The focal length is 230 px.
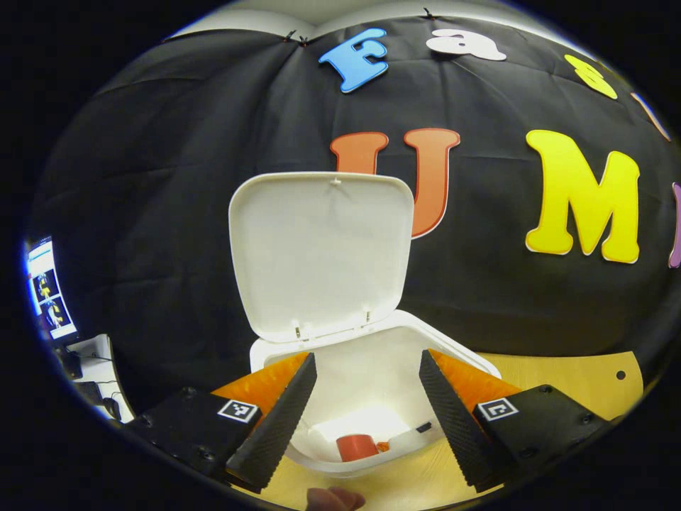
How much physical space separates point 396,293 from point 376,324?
0.052 metres

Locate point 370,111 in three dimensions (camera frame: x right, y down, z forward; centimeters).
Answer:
(5.9, -40.9, 45.8)

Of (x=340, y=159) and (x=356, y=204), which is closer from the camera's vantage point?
(x=356, y=204)

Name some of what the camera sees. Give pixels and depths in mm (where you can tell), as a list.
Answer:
- white bin (374, 369): 279 mm
- lid (321, 252): 211 mm
- pop can (357, 447)

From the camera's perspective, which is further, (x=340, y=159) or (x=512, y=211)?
(x=340, y=159)

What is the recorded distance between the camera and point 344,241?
0.218 m

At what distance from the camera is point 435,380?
0.100m

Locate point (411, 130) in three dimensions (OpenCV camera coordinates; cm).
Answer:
(14.6, -31.7, 41.6)

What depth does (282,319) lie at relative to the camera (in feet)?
0.701

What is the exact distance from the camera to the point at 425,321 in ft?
1.581

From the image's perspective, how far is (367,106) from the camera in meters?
0.459

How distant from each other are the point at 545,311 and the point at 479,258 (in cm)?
21.9

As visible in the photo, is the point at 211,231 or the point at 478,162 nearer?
the point at 478,162

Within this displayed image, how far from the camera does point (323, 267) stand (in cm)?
21.7

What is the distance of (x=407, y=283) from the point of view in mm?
485

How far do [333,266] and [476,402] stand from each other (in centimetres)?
17.9

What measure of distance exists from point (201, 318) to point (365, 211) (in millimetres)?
640

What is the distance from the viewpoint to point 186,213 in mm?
513
